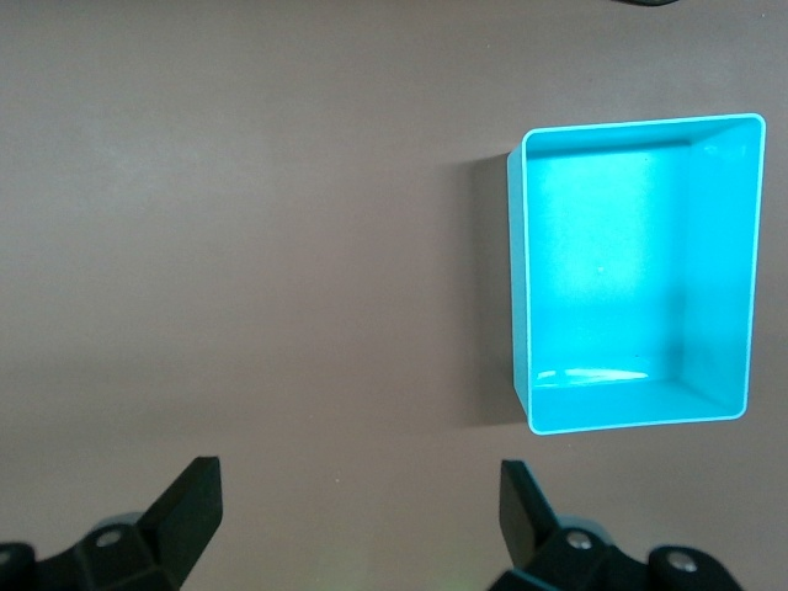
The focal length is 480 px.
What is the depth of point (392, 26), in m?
0.54
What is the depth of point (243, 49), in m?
0.54
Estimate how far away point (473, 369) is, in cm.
61.4
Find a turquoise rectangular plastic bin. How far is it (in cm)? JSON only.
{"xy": [633, 216], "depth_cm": 58.1}
